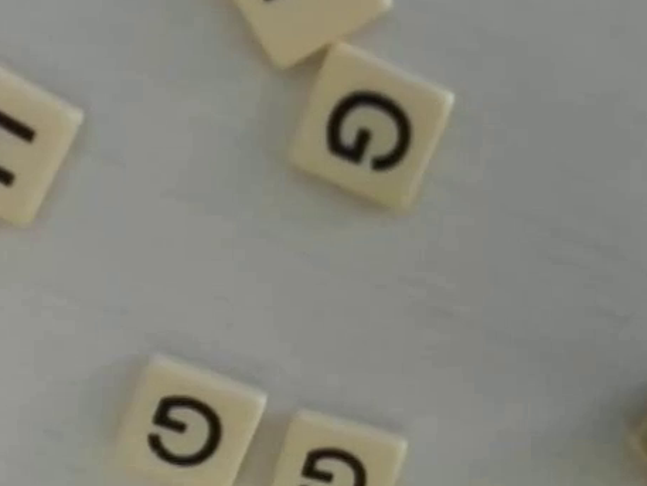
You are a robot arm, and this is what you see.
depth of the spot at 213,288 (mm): 162
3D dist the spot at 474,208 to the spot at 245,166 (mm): 34
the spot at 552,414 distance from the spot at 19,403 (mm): 82
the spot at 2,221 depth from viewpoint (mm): 162
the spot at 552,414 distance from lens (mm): 165
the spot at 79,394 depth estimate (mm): 168
